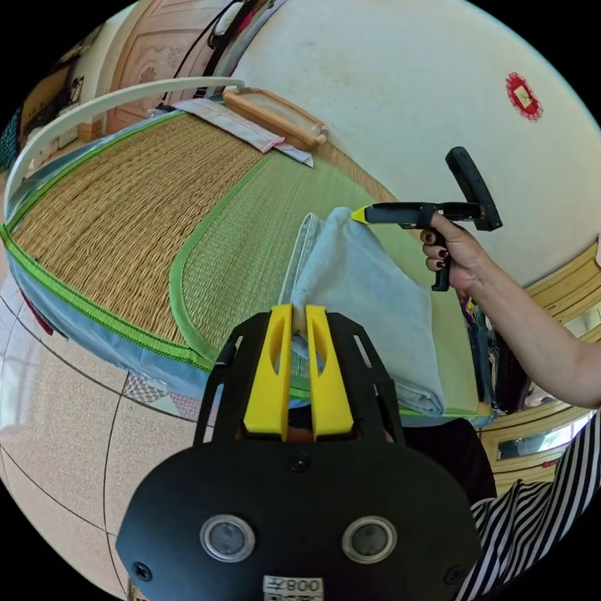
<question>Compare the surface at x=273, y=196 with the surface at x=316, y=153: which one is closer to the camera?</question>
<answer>the surface at x=273, y=196</answer>
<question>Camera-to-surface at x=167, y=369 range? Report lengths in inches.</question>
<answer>9.3 inches</answer>
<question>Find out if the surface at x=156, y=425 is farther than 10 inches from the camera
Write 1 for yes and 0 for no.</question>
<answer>1</answer>
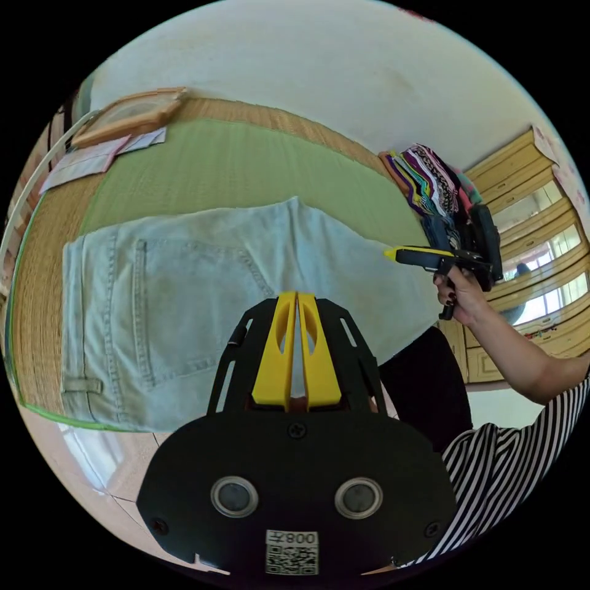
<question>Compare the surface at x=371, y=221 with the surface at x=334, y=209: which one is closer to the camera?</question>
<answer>the surface at x=334, y=209</answer>
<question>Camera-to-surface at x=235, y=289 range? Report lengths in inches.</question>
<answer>10.6 inches</answer>
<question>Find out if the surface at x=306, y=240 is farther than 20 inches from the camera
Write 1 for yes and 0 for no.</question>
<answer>0</answer>
